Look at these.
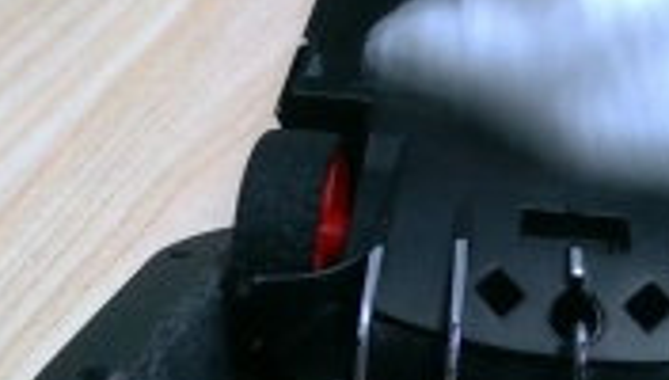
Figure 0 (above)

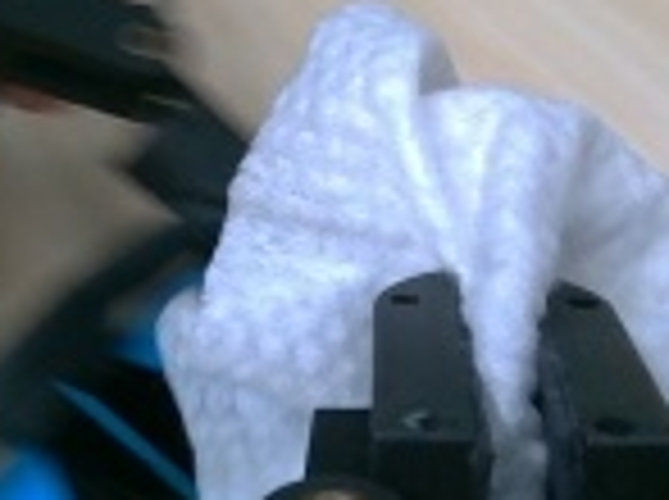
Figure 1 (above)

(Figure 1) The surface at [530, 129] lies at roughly 10.2 cm from the camera.
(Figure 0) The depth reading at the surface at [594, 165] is 7.7 cm.
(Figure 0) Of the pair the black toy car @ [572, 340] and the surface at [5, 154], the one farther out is the surface at [5, 154].
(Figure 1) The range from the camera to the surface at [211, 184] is 14.2 cm.
